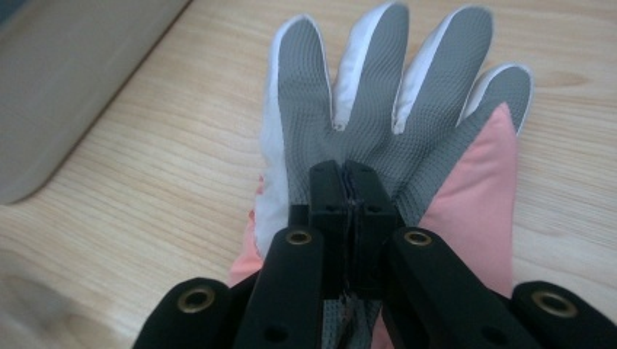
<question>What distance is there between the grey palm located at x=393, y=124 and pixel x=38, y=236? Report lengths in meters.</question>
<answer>~0.213 m.</answer>
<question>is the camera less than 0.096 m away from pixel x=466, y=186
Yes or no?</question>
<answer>No.</answer>
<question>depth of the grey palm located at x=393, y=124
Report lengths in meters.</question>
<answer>~0.156 m.</answer>
